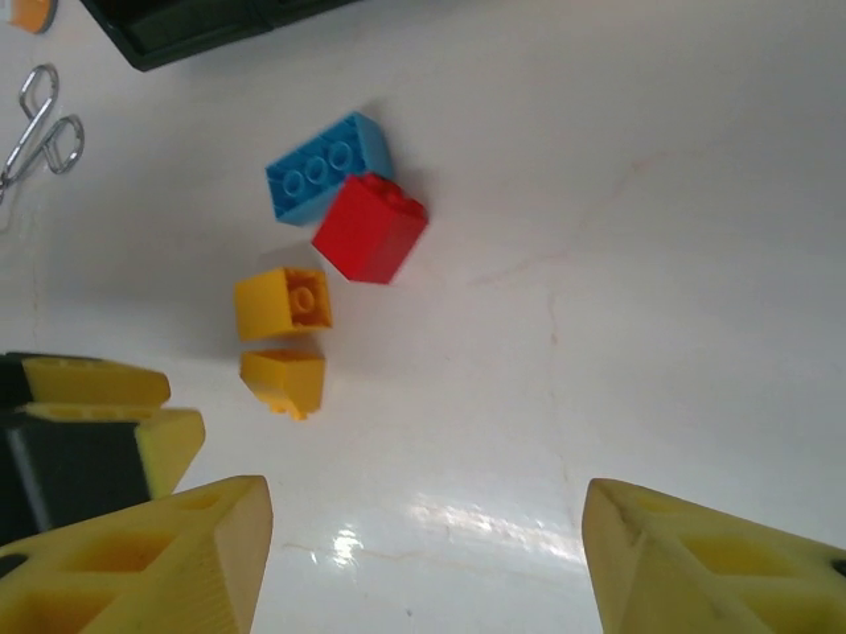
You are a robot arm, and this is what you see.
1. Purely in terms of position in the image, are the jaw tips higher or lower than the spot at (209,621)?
In the image, the jaw tips appear higher than the spot at (209,621).
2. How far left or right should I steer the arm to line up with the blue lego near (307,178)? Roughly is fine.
Just about 6 cm left.
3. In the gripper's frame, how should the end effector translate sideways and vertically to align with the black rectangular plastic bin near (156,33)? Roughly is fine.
Shift 16 cm left and 9 cm up.
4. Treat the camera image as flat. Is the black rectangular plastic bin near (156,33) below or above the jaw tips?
The black rectangular plastic bin near (156,33) appears above the jaw tips in the camera image.
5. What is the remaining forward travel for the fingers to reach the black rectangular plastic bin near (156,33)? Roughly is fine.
28 cm or so.
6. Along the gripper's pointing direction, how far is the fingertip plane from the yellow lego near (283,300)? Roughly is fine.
Approx. 16 cm.
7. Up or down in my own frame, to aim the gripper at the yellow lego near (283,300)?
Shift down.
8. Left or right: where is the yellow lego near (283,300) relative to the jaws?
That's left.
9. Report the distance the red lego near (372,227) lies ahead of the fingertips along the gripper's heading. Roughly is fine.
I'd say 15 cm.
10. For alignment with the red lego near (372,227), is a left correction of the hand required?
yes
